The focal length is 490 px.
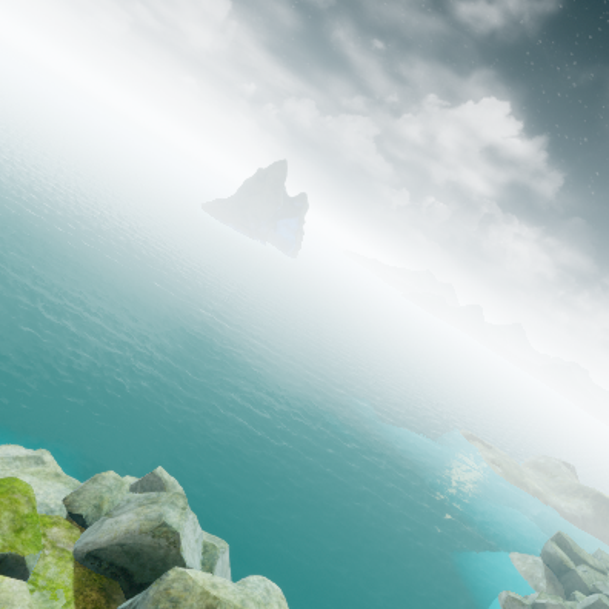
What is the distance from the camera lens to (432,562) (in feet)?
181

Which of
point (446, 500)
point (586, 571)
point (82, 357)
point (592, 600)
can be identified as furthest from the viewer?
point (446, 500)

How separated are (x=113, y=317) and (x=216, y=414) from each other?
25.7 m

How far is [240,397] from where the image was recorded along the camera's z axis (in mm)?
74447

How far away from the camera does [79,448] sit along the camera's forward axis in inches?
1507

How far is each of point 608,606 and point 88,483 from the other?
45.4m

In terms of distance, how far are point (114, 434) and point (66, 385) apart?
8.03 metres

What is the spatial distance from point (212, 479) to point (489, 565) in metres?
31.6

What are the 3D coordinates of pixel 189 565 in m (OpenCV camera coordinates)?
(-4.06, 9.41, 17.64)

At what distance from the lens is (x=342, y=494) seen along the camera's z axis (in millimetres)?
63511

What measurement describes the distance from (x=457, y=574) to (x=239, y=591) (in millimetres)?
47244

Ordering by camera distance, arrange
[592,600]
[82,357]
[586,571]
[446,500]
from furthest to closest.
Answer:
1. [446,500]
2. [82,357]
3. [586,571]
4. [592,600]

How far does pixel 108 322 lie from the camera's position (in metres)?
75.7

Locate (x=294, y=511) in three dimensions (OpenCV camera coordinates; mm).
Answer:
(-1064, 24643, 57702)

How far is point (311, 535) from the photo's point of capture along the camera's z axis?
189 feet

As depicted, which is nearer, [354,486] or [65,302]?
[354,486]

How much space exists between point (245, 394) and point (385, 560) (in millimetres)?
30962

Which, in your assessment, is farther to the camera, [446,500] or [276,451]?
[446,500]

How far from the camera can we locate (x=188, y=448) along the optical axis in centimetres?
4752

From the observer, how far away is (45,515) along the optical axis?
58.9 ft

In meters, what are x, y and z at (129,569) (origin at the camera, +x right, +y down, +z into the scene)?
(-6.05, 9.33, 17.26)

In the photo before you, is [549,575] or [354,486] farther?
[354,486]

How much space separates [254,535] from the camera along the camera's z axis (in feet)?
152
